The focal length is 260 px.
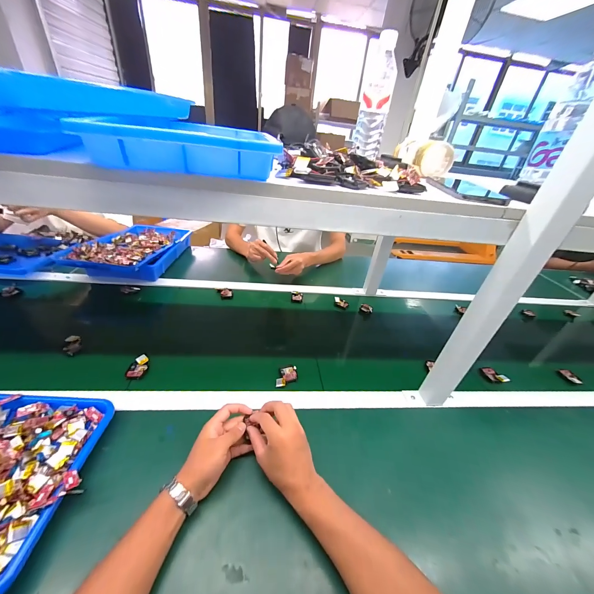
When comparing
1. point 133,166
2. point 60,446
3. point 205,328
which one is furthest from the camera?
point 205,328

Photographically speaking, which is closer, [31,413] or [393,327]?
[31,413]

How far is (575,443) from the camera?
528 mm

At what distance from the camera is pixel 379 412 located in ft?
1.748

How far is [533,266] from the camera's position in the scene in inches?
14.67

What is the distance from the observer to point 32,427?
41.1 cm

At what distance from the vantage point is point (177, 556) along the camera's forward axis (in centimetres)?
32.7

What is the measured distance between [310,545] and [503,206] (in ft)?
1.792

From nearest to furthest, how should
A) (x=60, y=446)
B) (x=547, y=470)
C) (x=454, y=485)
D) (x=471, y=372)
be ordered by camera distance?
(x=60, y=446) < (x=454, y=485) < (x=547, y=470) < (x=471, y=372)

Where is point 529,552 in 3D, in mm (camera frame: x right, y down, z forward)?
(338, 371, 371)

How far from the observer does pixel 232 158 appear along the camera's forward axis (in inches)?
11.57

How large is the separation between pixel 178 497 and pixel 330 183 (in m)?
0.466

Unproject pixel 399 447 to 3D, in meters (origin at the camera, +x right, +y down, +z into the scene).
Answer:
(0.195, 0.287, 0.487)

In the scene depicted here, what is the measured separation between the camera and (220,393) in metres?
0.569

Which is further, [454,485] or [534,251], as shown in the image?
[454,485]

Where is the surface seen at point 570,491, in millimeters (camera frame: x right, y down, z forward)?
(507, 362, 474)

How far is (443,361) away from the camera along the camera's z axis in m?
0.514

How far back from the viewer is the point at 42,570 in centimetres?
31.8

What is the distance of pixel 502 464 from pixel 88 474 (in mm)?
720

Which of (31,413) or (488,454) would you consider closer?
(31,413)

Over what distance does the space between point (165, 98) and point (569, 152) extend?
1.962 feet

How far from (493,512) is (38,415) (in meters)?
0.768

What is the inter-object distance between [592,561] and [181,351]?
89.0cm
